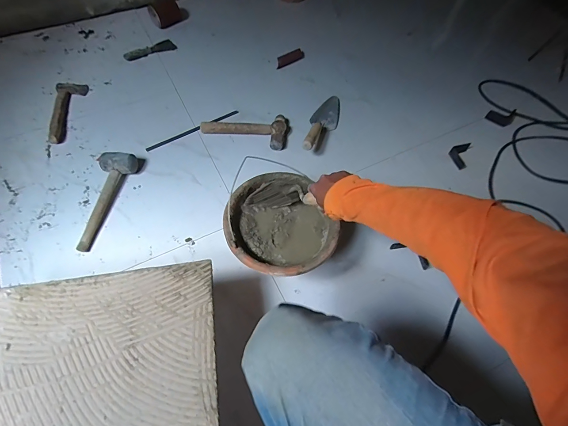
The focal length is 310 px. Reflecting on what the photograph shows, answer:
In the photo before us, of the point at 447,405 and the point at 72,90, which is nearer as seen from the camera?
the point at 447,405

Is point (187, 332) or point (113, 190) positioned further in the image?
point (113, 190)

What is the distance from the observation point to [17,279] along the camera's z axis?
783 mm

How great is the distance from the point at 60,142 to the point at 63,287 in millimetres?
671

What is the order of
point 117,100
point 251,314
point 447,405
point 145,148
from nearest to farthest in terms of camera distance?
point 447,405 → point 251,314 → point 145,148 → point 117,100

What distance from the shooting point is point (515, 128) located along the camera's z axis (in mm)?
1173

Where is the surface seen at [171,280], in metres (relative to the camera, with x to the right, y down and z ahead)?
(-0.216, 0.130, 0.591)

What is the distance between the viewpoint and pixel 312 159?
1.040m

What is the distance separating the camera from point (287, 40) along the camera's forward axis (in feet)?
4.417

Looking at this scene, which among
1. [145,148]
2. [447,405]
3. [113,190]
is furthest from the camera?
[145,148]

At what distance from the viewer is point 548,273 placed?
250mm

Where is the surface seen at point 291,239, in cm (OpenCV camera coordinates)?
(1.9, 6.2, 72.7)

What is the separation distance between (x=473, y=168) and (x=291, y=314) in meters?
0.949

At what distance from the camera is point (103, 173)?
3.170 ft

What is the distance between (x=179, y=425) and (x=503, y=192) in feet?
3.904

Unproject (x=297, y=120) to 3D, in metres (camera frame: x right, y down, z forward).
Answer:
(0.047, -0.332, 1.110)

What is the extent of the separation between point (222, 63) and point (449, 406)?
1.342m

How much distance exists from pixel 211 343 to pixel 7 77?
54.22 inches

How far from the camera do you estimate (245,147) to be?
1.023m

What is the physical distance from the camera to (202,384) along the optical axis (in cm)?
51.2

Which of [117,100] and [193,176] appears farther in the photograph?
[117,100]

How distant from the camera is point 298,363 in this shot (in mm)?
344

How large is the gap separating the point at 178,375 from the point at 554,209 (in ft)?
4.447
